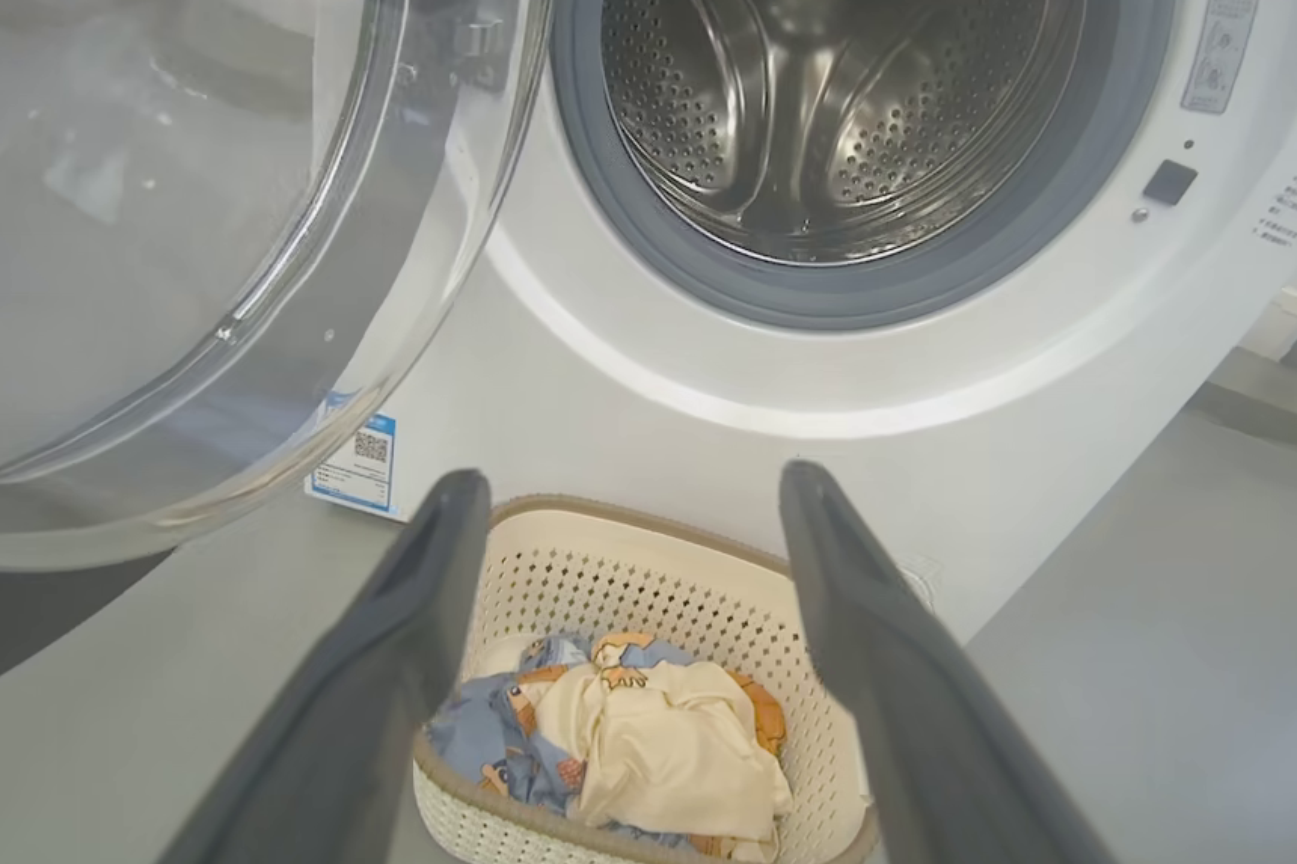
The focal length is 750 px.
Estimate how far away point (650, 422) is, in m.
0.519
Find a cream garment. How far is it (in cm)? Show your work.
Position in the image: (658, 729)
Endpoints: (538, 721), (782, 771)
Apparent size = √((782 - 538)² + (771 - 721)²) = 249 px
True size ≈ 16.5 cm
Distance = focal length × true size / apparent size = 750 × 16.5 / 249 = 49.7 cm
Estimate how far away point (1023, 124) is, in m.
0.418
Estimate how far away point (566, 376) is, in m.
0.503
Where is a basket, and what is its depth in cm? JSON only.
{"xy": [597, 570], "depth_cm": 55.4}
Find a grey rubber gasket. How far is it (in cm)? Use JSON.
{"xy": [886, 291], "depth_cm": 46.2}
